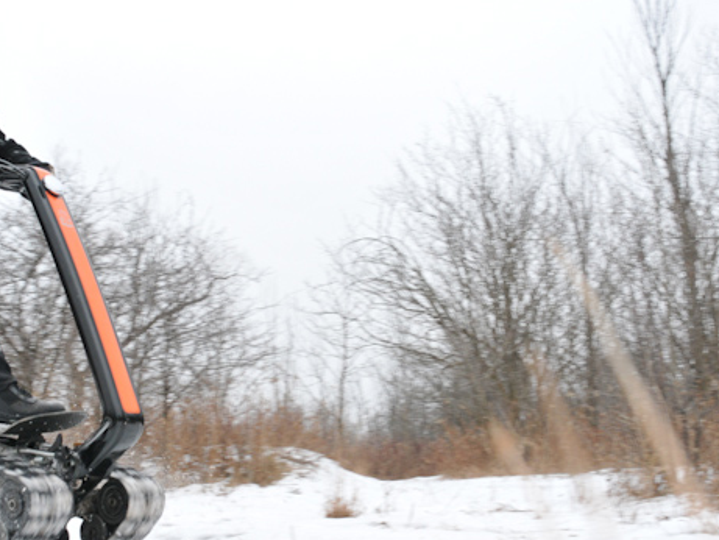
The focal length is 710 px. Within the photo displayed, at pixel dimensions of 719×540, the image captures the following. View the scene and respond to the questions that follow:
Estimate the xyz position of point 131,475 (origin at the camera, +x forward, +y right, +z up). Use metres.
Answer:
(2.63, -0.88, -0.79)

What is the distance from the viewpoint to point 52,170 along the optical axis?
3108 millimetres

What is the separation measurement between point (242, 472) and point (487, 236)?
5.90 meters

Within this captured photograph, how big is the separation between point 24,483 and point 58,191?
1226 mm

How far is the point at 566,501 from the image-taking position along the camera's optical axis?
4.72 m

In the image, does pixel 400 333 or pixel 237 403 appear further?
pixel 400 333

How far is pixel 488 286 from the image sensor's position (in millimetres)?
10642

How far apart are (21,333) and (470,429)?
18.6 ft

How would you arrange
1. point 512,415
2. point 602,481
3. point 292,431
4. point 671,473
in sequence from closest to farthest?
point 671,473 → point 602,481 → point 292,431 → point 512,415

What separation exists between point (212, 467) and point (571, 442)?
619 cm

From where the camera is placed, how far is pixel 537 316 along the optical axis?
1015cm

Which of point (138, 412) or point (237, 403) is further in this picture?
point (237, 403)

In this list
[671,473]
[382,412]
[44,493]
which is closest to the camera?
[671,473]

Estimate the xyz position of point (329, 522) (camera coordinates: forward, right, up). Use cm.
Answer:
(356, -15, -129)

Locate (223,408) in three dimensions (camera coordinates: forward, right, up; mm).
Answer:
(7163, -1405, -1428)

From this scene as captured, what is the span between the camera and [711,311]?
25.2ft

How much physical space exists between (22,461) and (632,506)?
3.59m

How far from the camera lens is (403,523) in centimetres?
351

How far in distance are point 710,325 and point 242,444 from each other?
4936 mm

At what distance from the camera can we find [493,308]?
1061 centimetres

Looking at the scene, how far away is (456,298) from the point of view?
1071cm

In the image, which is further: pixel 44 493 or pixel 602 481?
pixel 602 481

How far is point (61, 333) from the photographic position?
300 inches
